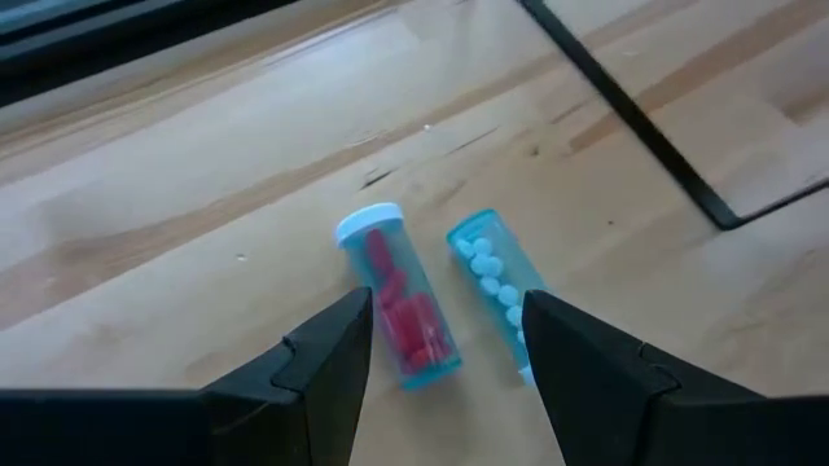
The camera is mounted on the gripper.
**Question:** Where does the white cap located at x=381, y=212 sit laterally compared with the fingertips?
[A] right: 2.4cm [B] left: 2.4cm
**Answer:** [B]

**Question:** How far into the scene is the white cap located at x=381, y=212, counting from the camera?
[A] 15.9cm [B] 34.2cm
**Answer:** [A]

